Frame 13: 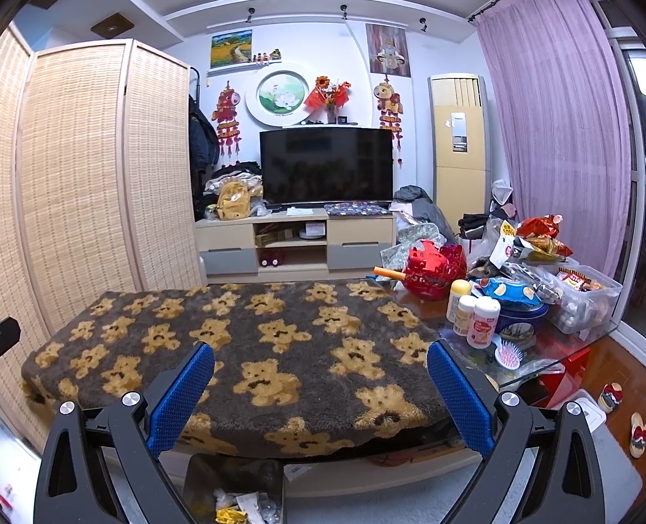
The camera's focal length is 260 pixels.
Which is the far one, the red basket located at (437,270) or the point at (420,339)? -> The red basket located at (437,270).
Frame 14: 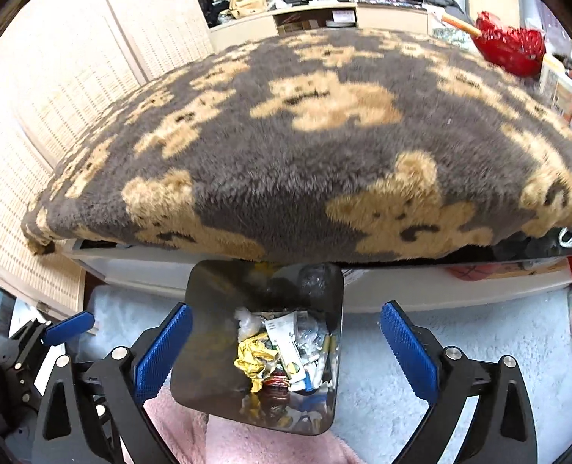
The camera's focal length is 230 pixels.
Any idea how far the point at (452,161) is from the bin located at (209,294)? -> 12.4 inches.
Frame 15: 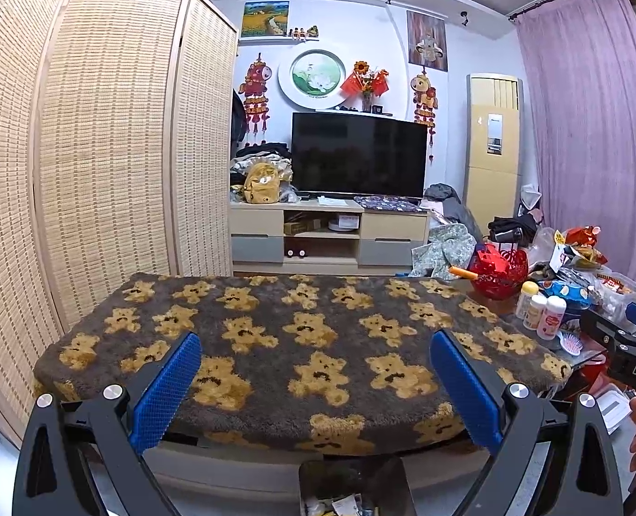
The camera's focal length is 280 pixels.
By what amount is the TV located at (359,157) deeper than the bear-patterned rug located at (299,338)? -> 59.0 inches.
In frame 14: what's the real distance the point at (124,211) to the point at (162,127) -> 4.2 inches.
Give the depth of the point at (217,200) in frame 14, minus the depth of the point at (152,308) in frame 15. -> -18.6 inches.
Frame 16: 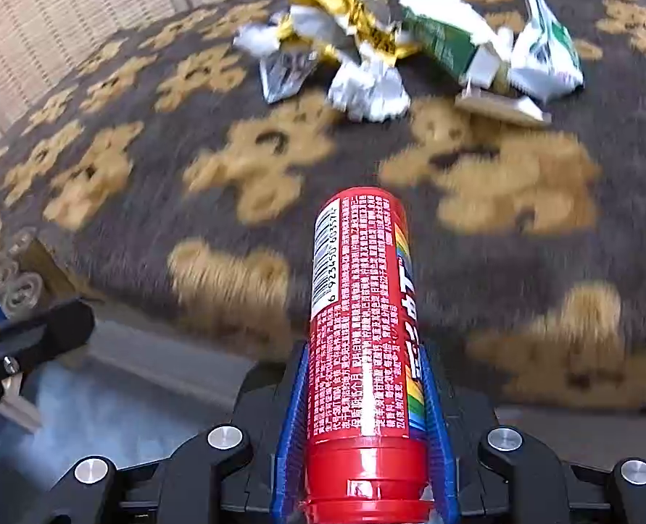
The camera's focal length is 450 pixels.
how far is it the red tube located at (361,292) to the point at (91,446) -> 28.3 inches.
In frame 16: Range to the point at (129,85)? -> 18.4 inches.
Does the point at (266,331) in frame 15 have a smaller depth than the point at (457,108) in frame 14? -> No.
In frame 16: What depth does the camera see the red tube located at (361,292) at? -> 4.2 inches.
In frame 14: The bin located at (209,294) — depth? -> 12.1 inches.
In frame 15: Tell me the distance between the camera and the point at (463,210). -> 79.1 inches.
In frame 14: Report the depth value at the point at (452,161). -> 4.1 inches.
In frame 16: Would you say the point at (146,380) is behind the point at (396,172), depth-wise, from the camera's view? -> Yes.
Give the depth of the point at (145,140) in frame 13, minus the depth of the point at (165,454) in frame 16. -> 11.0 inches.
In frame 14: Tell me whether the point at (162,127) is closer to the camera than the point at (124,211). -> No.
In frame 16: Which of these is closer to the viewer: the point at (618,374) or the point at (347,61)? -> The point at (618,374).
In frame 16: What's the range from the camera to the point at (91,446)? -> 24.6 inches.
